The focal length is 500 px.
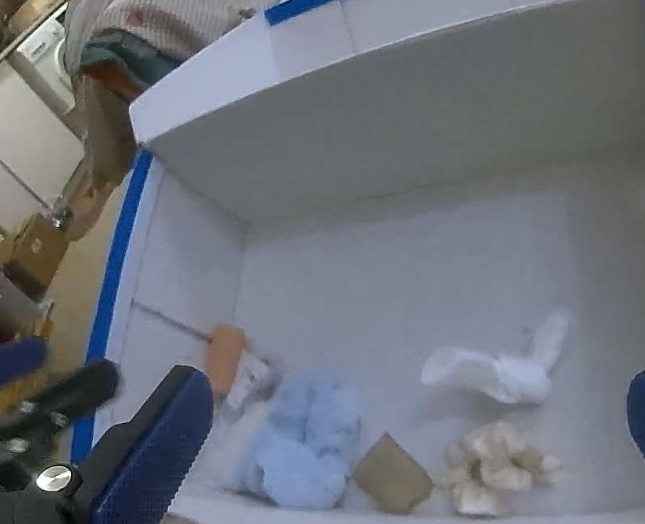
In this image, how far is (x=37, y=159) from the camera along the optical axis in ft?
7.982

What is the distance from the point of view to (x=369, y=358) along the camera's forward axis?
0.312 meters

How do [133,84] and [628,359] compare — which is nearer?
[628,359]

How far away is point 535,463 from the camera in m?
0.207

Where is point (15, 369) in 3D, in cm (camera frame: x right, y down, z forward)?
(-15.8, 5.5, 21.5)

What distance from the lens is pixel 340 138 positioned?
309mm

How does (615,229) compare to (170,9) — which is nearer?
(615,229)

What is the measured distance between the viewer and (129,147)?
2.567 feet

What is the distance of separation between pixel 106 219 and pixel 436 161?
203.2 cm

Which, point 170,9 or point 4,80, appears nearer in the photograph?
point 170,9

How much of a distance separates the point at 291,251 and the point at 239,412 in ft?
0.424

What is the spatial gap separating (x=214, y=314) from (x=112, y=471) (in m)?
0.303

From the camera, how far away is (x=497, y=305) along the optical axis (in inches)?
10.94

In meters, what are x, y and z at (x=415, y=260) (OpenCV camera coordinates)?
(0.060, -0.001, 0.321)

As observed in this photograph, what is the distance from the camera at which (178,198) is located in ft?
1.199

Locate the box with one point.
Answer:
(428,122)

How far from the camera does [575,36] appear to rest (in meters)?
0.203

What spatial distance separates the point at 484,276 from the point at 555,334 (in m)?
0.059
